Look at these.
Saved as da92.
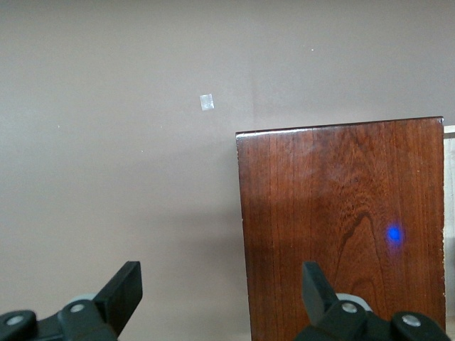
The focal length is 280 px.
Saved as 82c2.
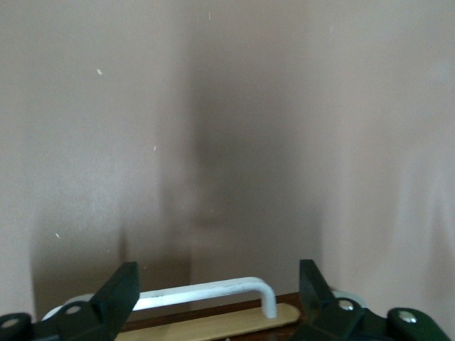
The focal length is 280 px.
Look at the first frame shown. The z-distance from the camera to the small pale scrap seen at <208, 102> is 55 centimeters.
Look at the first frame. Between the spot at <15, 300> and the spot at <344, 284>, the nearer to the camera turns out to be the spot at <344, 284>.
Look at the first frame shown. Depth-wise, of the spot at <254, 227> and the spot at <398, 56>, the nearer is the spot at <254, 227>.
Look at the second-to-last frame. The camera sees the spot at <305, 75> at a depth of 54 centimeters.
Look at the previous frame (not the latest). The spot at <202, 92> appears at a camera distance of 55 centimeters.
